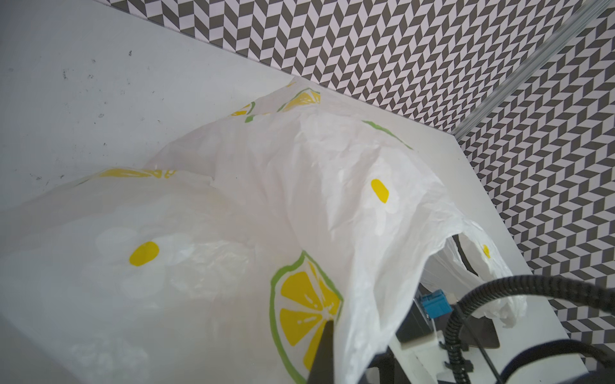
1. Distance of the surface at (407, 127) from the lens in millimeters? A rough figure will do.
~659 mm.
2. What depth would a depth sensor at the camera report for the surface at (136, 11) in millimeters? A rough figure will do.
~389 mm.
3. Checking: how far is the surface at (348, 365) from my camera right now in millimeters? A rough figure will do.
~66 mm.
4. What distance is the surface at (326, 138) from the camera at in millimeters? A rough figure will do.
~147 mm.
5. Roughly how far is the surface at (510, 170) from the surface at (326, 138) in the actual scene in millimeters? A rough figure will do.
~763 mm.
6. Identify the one closer to the camera: the surface at (510, 170) or the surface at (352, 20).
The surface at (352, 20).
